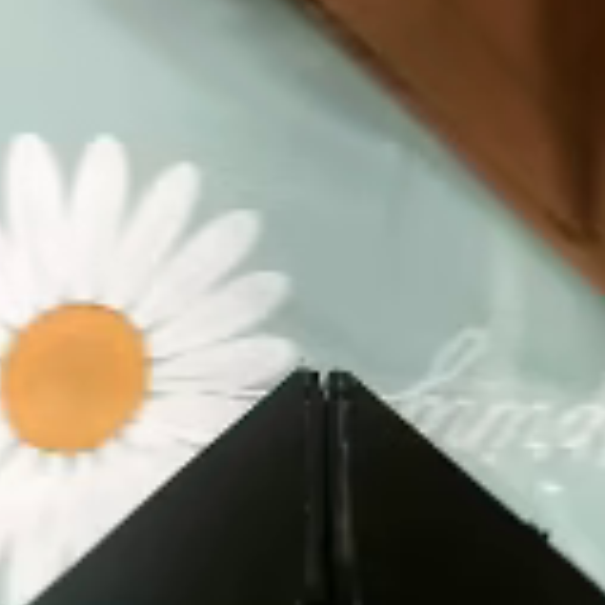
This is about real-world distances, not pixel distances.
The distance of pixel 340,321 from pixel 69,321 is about 7.7 cm.
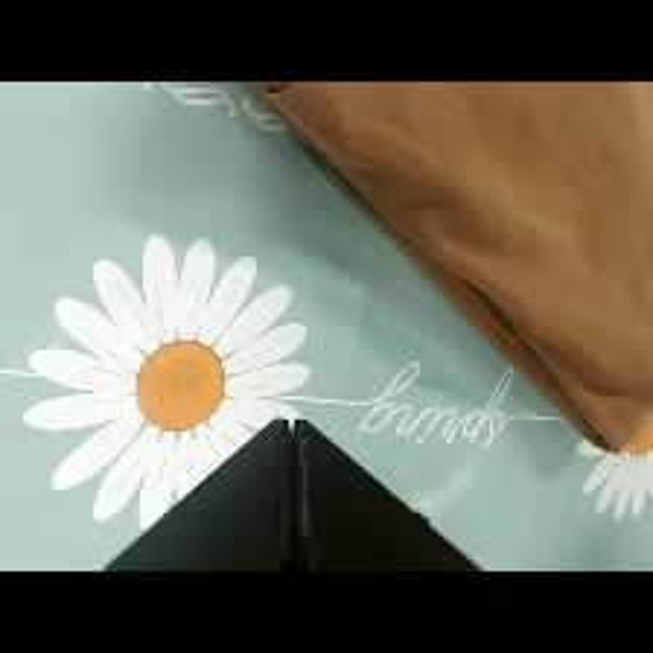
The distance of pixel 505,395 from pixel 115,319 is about 21.8 cm.
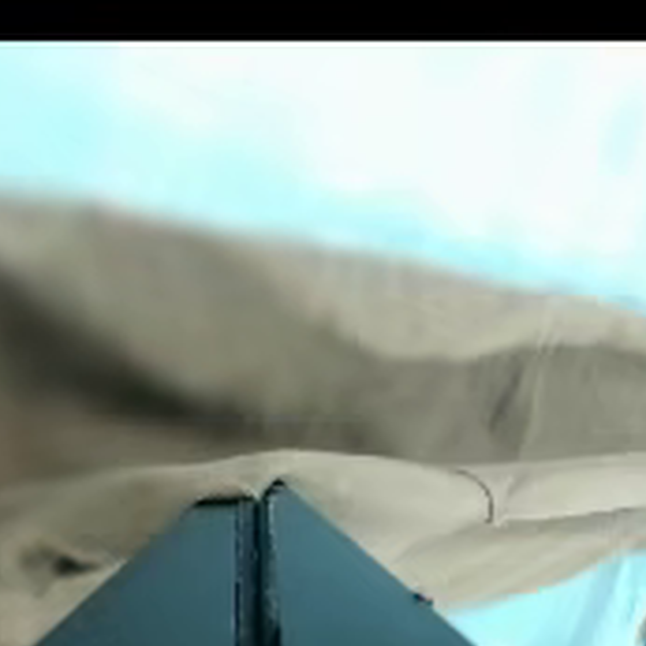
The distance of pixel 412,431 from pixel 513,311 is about 8.0 cm.
